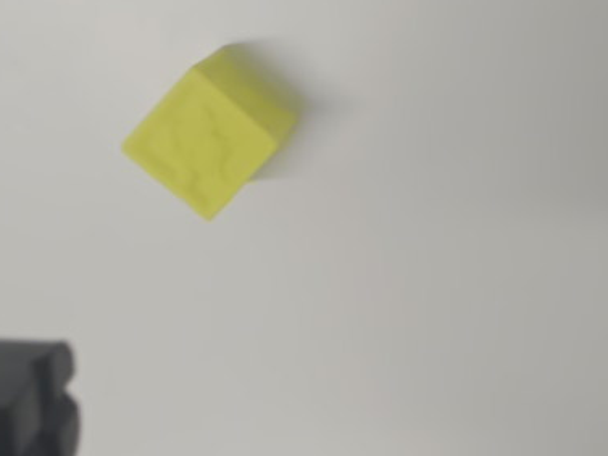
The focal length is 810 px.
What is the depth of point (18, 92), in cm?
43.1
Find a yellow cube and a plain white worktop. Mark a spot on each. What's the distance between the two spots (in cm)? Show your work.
Yellow cube: at (213, 129), depth ≈ 38.0 cm
Plain white worktop: at (553, 2), depth ≈ 40.7 cm
Gap in the image plane ≈ 17.5 cm
Depth gap = 40.7 − 38.0 = 2.7 cm
Distance = √(gap in the image plane² + depth gap²) = √(17.5² + 2.7²) = 17.7 cm
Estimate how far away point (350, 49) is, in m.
0.418
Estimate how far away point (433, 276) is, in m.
0.454
